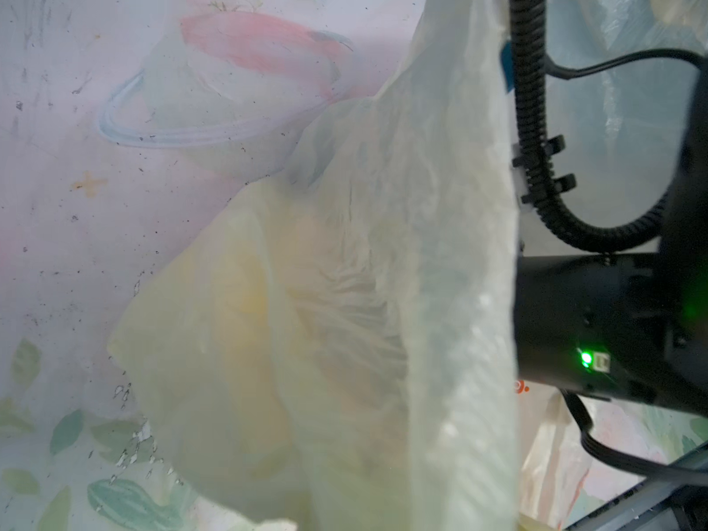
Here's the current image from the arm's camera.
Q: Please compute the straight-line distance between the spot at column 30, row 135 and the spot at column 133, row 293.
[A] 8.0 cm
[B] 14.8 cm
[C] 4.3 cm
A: [B] 14.8 cm
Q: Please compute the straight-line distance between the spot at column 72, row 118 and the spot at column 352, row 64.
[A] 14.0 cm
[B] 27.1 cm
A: [B] 27.1 cm
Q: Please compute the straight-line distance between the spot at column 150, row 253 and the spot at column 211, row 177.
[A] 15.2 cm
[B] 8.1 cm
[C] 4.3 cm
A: [B] 8.1 cm
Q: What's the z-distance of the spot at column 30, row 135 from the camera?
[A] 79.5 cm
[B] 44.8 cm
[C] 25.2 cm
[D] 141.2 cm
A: [C] 25.2 cm
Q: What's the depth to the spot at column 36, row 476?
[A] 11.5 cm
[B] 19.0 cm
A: [B] 19.0 cm
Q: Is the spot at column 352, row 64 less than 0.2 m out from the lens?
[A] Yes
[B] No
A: [B] No
